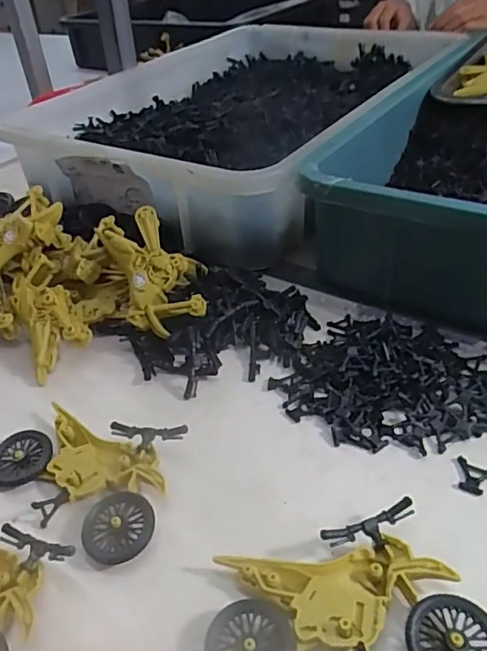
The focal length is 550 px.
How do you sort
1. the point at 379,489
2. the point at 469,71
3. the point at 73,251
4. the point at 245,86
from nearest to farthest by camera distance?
the point at 379,489, the point at 73,251, the point at 469,71, the point at 245,86

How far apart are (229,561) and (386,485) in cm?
9.7

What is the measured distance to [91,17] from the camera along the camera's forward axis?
1.01 m

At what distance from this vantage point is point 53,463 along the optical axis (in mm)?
314

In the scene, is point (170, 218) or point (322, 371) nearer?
point (322, 371)

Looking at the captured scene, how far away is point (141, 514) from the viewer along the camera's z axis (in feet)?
0.93

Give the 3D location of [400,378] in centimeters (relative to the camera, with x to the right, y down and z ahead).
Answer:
(9.7, 3.3, 34.6)

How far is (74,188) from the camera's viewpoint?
1.781 ft

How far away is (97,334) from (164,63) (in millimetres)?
463

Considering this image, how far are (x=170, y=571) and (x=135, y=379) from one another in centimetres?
14.2

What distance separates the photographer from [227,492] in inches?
12.00

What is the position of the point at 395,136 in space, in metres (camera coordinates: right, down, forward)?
(0.146, -0.182, 0.536)

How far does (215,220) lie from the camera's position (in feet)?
1.48

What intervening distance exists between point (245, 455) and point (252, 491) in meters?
0.03

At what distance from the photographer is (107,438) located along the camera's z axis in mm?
323

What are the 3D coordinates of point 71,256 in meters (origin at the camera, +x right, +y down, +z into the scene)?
(-0.134, -0.054, 0.420)

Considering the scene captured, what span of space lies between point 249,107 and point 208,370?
1.215 feet

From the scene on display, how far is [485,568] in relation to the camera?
0.26 metres

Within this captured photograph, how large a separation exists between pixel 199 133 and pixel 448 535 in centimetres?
45.2

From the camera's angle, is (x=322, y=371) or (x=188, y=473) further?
(x=322, y=371)

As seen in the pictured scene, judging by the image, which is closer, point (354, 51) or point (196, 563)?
point (196, 563)

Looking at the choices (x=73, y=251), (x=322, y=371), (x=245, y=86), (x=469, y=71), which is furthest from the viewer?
(x=245, y=86)

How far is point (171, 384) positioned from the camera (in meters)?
0.38
